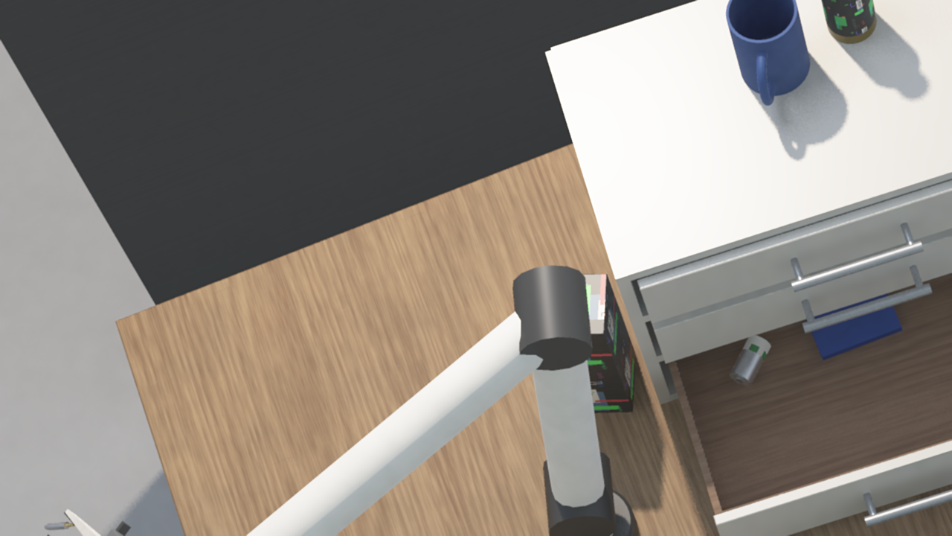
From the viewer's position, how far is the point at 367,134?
16.671ft

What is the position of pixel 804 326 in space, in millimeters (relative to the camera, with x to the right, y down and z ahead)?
(343, 61, 4278)

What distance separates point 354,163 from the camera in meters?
5.13

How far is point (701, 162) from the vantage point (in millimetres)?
4219

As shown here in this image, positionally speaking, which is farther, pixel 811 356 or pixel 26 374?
pixel 26 374

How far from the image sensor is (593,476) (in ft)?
13.80

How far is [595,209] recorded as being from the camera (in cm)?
421.7

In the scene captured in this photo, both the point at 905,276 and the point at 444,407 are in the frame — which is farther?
the point at 905,276

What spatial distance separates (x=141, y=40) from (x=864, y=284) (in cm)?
96.0

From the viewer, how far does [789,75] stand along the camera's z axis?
420.9cm

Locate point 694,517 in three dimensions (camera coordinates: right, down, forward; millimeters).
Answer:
(234, 266, 4379)

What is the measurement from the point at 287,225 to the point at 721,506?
1029mm

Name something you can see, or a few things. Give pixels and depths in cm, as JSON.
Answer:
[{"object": "mug", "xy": [768, 45], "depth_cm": 414.6}]

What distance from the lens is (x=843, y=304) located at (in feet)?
14.19

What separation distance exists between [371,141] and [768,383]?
86.4 cm

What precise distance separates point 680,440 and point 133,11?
0.83 m

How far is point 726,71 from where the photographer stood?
4.26 metres

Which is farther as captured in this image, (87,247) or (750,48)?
(87,247)
